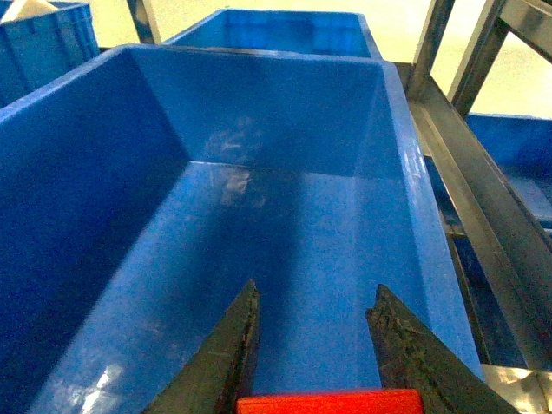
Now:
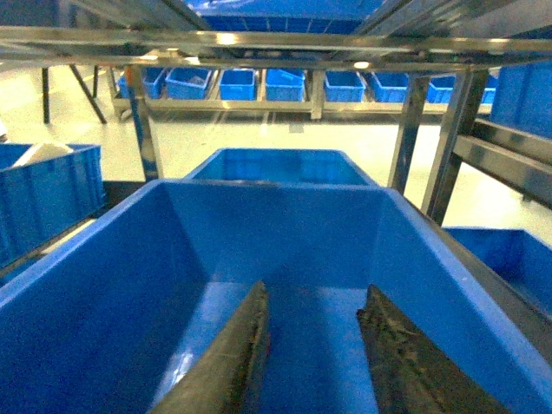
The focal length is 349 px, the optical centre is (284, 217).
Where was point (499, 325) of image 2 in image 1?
[426, 226]
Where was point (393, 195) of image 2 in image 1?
[388, 72]
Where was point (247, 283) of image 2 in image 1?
[231, 164]
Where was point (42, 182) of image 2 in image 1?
[25, 46]
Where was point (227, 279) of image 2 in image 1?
[209, 159]
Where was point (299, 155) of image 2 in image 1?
[310, 20]
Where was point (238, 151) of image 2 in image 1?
[240, 13]
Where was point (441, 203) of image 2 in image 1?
[474, 85]
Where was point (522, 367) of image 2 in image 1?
[425, 274]
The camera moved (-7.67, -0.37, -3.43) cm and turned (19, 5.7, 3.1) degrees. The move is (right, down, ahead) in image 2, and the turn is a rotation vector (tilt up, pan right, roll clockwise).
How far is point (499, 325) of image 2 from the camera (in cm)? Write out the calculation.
Same point in image 1: (426, 226)
Lens distortion: small
Without the rotation = (426, 226) rotated by (-19, -5.7, -3.1) degrees = (398, 338)
Parallax in x = 398 − 499 = -101 px
Pixels from centre = 398 − 284 = 114 px
Depth = (focal length × move right − pixels from centre × move ahead) / parallax = (349 × (-7.67) − 114 × (-3.43)) / (-101) = (-2676.83 − (-391.02)) / (-101) = -2285.81 / (-101) = 22.6 cm
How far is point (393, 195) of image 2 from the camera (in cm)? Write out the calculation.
Same point in image 1: (388, 72)
Lens distortion: small
Without the rotation = (388, 72) rotated by (-19, -5.7, -3.1) degrees = (340, 193)
Parallax in x = 340 − 393 = -53 px
Pixels from centre = 340 − 284 = 56 px
Depth = (focal length × move right − pixels from centre × move ahead) / parallax = (349 × (-7.67) − 56 × (-3.43)) / (-53) = (-2676.83 − (-192.08)) / (-53) = -2484.75 / (-53) = 46.9 cm
